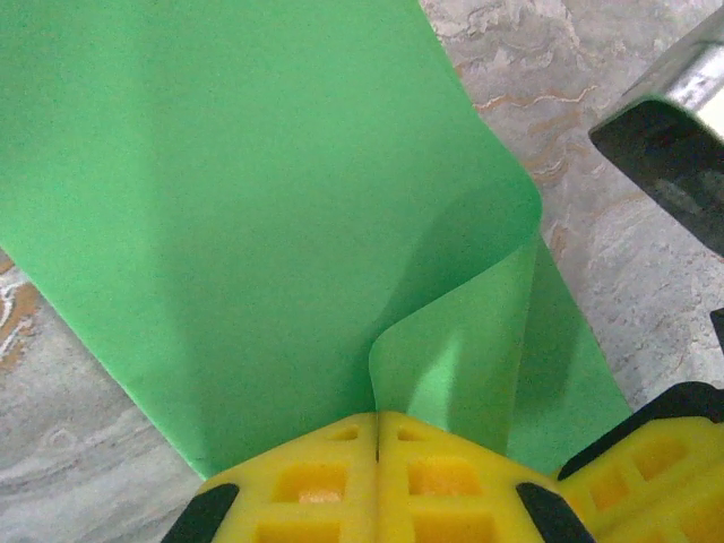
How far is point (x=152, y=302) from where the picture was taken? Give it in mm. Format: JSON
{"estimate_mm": 78}
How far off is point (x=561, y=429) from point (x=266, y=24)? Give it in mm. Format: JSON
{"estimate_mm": 122}
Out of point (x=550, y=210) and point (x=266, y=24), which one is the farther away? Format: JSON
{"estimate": "point (x=550, y=210)"}
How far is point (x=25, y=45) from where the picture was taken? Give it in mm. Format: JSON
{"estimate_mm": 72}
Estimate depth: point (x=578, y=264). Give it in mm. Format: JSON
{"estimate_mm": 126}
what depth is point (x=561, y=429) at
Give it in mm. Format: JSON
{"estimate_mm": 119}
